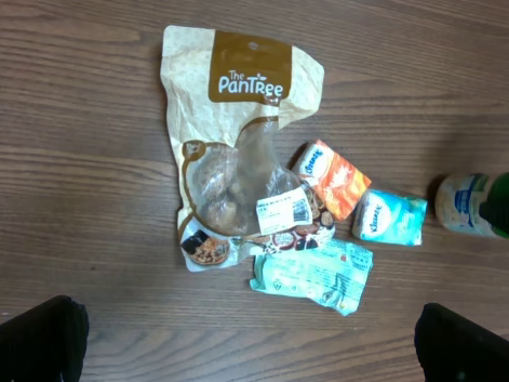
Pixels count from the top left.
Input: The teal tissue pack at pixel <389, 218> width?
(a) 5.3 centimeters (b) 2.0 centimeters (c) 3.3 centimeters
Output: (a) 5.3 centimeters
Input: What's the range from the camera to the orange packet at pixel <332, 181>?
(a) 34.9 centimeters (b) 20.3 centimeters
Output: (a) 34.9 centimeters
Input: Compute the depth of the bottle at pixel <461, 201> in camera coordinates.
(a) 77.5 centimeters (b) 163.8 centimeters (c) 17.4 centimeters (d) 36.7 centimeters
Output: (d) 36.7 centimeters
